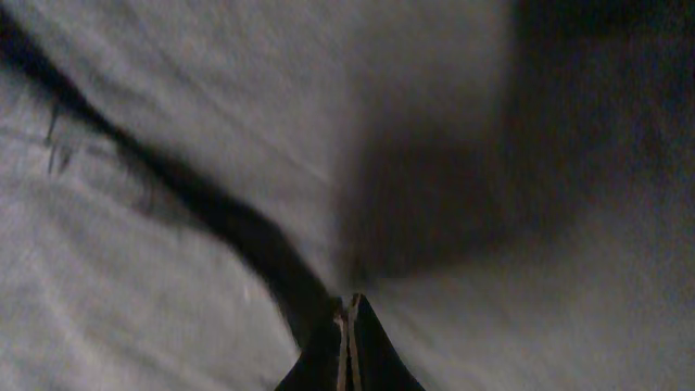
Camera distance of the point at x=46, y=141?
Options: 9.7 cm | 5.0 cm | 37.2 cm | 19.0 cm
9.7 cm
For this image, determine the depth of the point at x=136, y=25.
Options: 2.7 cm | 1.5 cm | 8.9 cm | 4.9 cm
8.9 cm
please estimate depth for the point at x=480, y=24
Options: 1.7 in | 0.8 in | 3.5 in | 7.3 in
3.5 in
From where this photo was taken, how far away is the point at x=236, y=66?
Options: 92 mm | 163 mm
92 mm
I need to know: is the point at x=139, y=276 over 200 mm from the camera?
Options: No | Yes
No
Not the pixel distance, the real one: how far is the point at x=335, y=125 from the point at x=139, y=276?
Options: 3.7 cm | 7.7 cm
7.7 cm
